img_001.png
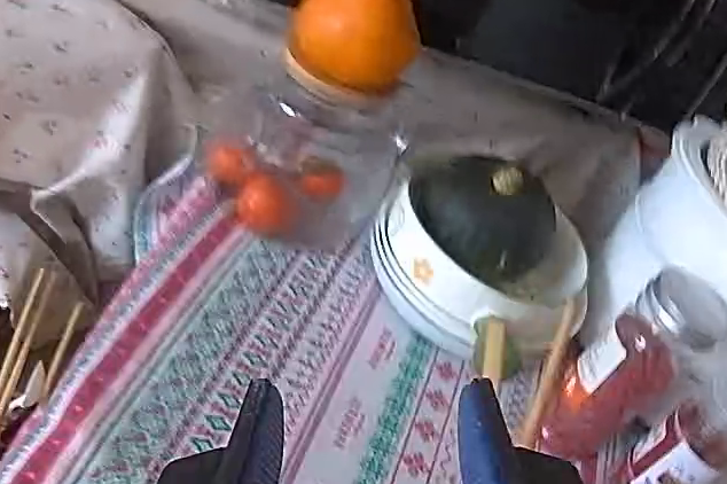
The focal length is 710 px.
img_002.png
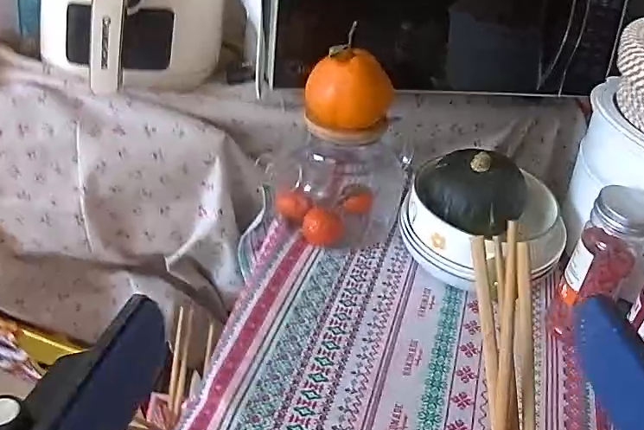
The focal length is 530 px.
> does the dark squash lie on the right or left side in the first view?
Right
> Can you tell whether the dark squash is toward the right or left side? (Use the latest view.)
Right
